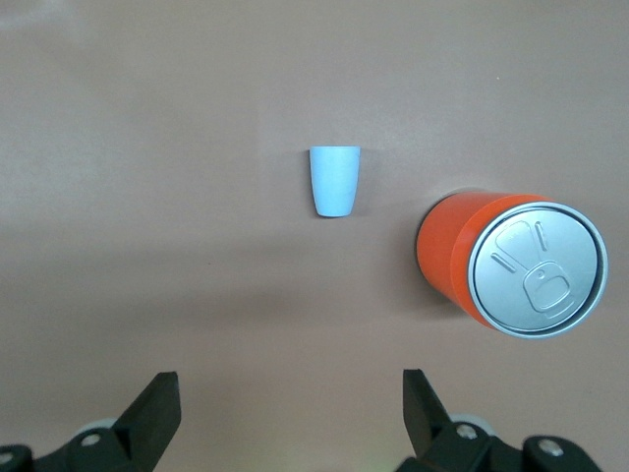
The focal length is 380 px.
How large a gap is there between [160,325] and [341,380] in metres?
0.333

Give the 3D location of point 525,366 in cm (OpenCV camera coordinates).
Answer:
(37.2, 23.0, 67.3)

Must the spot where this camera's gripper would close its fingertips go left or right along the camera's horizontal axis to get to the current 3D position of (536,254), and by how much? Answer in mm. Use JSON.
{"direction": "right", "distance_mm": 267}

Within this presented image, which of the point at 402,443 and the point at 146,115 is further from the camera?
the point at 402,443

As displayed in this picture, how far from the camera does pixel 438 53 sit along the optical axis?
1.970 feet

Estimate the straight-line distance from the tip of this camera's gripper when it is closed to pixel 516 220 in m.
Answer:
0.373

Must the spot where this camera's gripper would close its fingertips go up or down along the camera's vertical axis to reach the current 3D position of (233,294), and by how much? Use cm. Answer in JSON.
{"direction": "down", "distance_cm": 3.8}

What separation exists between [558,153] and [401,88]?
0.282 meters

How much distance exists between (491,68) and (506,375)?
52.6 cm

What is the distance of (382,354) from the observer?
671mm

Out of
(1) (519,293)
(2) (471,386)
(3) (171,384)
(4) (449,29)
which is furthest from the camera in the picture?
(2) (471,386)

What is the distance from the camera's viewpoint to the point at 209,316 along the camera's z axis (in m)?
0.662

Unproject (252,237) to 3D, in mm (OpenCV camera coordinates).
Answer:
(-109, 0, 643)

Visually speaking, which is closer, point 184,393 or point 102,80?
point 102,80

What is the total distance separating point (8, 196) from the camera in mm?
633

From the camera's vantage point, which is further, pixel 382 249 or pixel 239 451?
pixel 239 451

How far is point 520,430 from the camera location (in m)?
0.691

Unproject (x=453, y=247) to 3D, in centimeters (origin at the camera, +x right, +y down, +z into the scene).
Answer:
(17.4, 1.2, 48.4)

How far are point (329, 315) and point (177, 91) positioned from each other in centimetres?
44.7

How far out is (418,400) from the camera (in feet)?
0.411

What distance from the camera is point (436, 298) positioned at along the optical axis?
0.657m

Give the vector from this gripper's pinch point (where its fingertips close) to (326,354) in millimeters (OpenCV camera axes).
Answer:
(28, 147, 508)

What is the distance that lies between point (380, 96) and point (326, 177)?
169 millimetres

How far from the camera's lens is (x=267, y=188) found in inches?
24.87

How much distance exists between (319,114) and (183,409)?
57.2 cm

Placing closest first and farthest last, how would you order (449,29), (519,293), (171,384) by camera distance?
1. (171,384)
2. (519,293)
3. (449,29)

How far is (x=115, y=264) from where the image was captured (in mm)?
649
